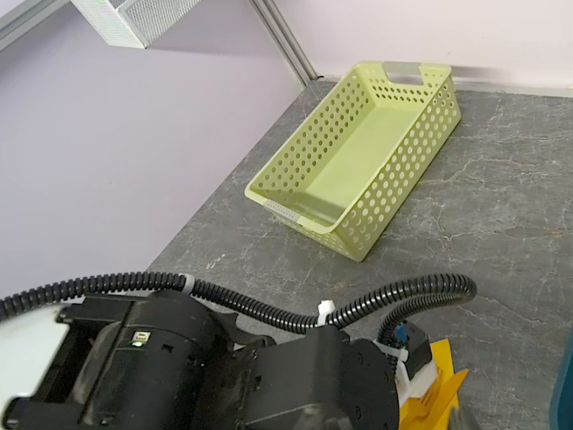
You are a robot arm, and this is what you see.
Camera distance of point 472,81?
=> 67 centimeters
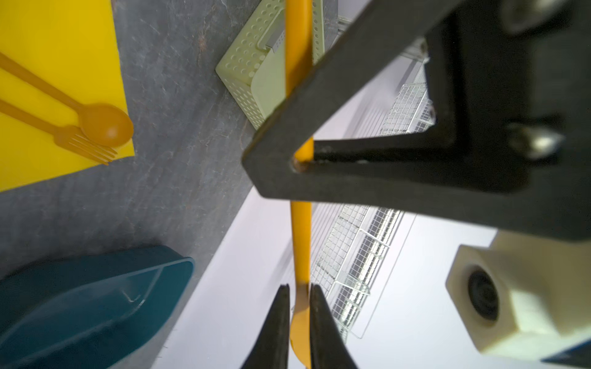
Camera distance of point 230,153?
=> 45 centimeters
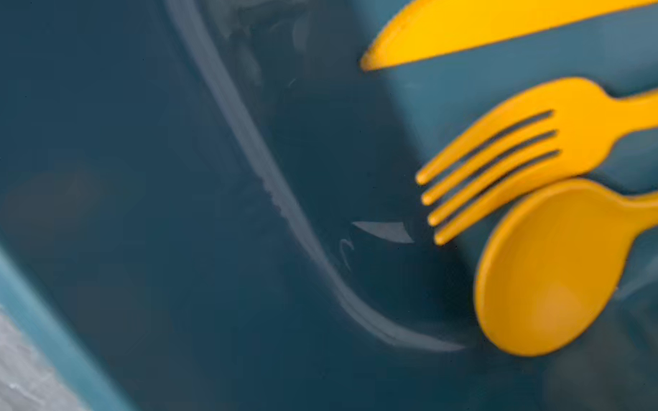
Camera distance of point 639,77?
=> 10 centimeters
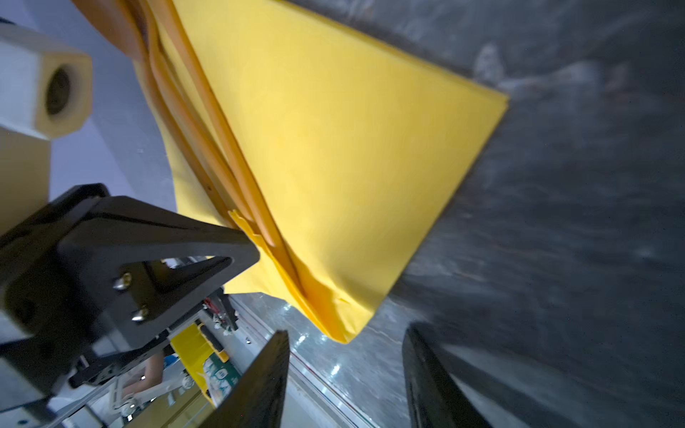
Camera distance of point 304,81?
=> 7 centimeters
